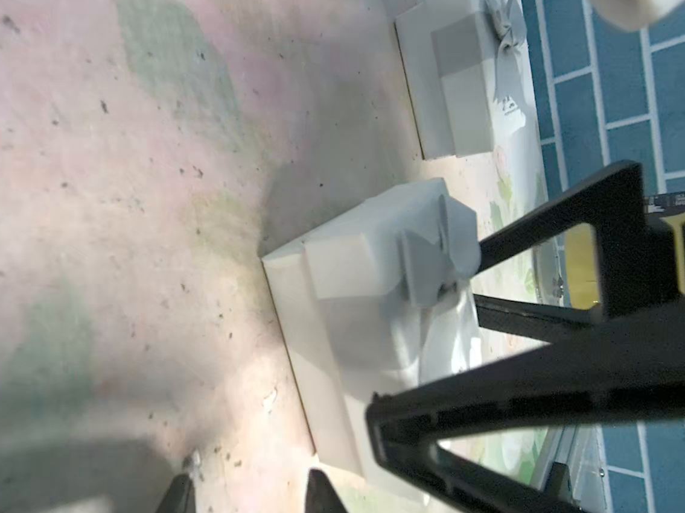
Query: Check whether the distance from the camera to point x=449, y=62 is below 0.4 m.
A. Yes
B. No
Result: A. Yes
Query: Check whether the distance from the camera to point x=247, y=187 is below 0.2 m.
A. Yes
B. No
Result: A. Yes
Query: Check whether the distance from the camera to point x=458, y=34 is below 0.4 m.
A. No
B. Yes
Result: B. Yes
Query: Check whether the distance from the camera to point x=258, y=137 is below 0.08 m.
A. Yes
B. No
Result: B. No
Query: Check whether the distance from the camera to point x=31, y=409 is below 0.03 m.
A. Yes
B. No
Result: B. No
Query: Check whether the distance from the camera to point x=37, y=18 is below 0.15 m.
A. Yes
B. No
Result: A. Yes
